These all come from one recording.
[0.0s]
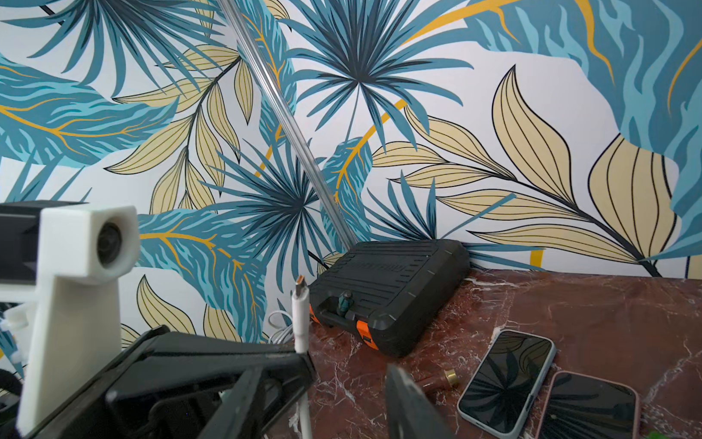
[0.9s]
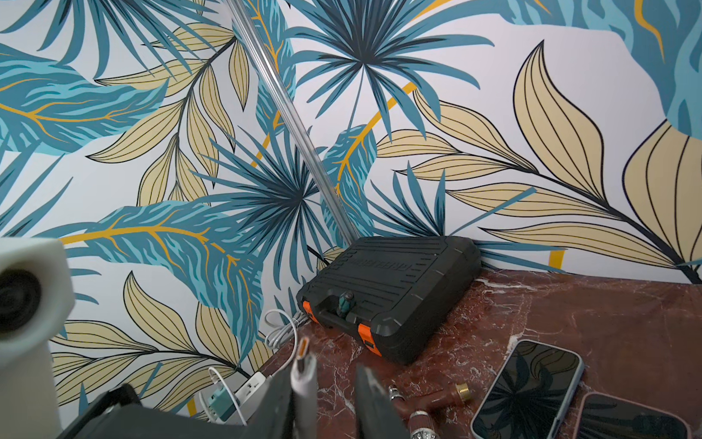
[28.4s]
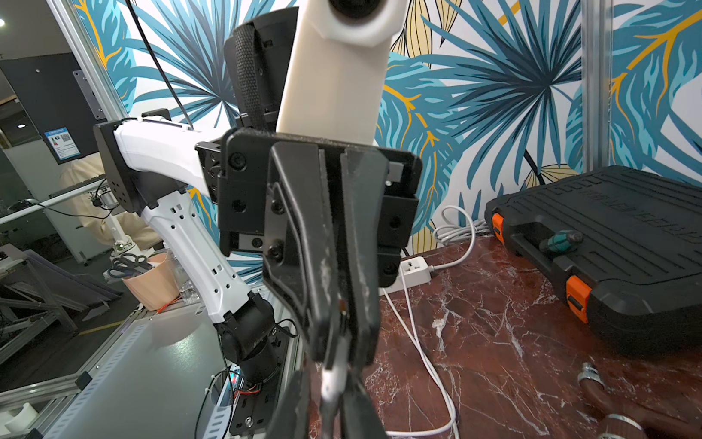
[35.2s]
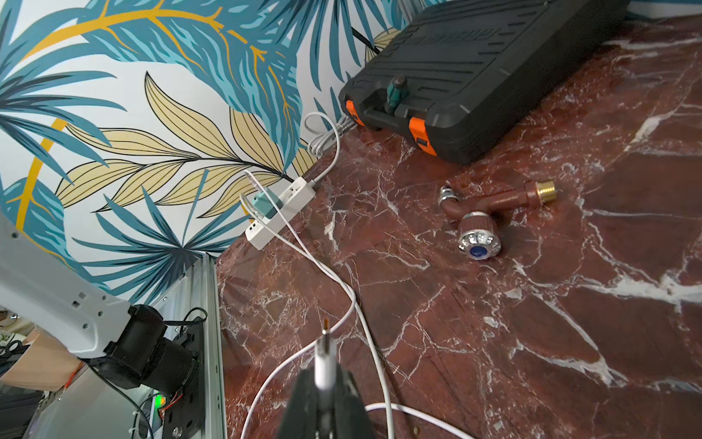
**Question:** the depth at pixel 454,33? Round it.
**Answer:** Approx. 49 cm.

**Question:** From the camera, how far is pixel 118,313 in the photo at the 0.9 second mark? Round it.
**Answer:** Approx. 56 cm.

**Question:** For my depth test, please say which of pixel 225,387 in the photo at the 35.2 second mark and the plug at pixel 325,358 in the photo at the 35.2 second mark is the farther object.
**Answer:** Pixel 225,387 in the photo at the 35.2 second mark.

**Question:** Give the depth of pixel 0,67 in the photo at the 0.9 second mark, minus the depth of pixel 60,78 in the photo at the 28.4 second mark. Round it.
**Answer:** -20 cm.

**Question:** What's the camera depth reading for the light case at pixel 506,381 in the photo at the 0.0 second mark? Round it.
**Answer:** Approx. 41 cm.

